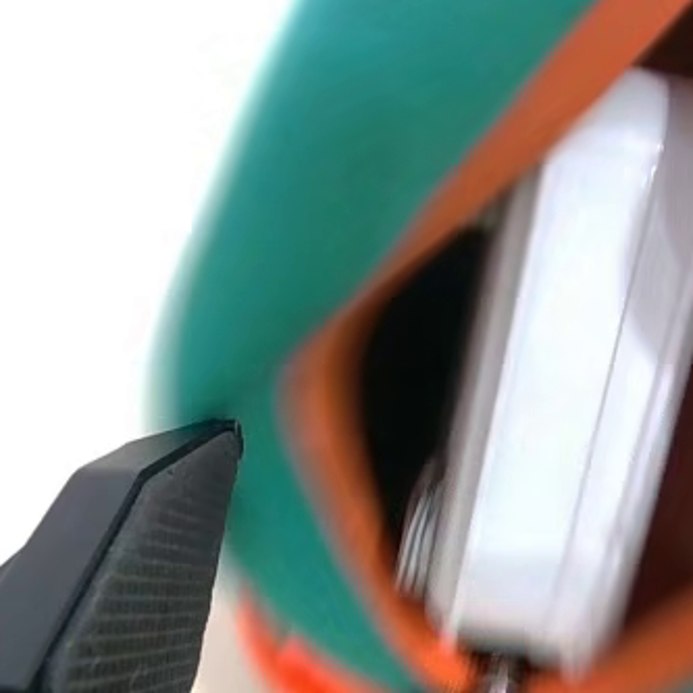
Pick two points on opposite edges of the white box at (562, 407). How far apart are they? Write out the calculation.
True size ~ 7.6 cm
Edge pixels: (489, 652), (661, 78)
Size in pixels = sqrt((661 - 489)**2 + (652 - 78)**2) = 599 px
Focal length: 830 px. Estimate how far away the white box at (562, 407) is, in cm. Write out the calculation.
Depth = focal length * true size / size in pixels = 830 * 7.6 / 599 = 10.5 cm
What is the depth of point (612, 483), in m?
0.100
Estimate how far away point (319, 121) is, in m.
0.079
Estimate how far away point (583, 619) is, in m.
0.108
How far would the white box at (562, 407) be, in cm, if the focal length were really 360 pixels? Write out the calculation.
Depth = focal length * true size / size in pixels = 360 * 7.6 / 599 = 4.6 cm
